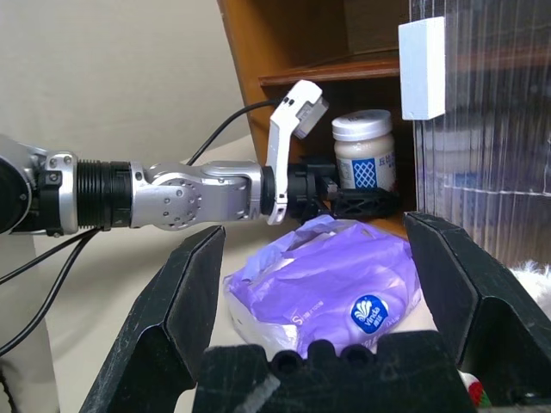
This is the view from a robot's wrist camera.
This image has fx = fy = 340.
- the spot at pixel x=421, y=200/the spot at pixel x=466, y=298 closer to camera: The spot at pixel x=466, y=298.
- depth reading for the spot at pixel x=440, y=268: 83 millimeters.
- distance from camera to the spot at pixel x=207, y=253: 93 millimeters.
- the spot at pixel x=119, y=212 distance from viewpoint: 257 millimeters.
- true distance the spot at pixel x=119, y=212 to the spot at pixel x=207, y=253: 193 millimeters.
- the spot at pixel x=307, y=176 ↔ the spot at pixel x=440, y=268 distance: 234 millimeters.
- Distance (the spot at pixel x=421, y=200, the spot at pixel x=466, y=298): 202 millimeters.
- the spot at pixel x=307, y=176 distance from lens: 313 millimeters.
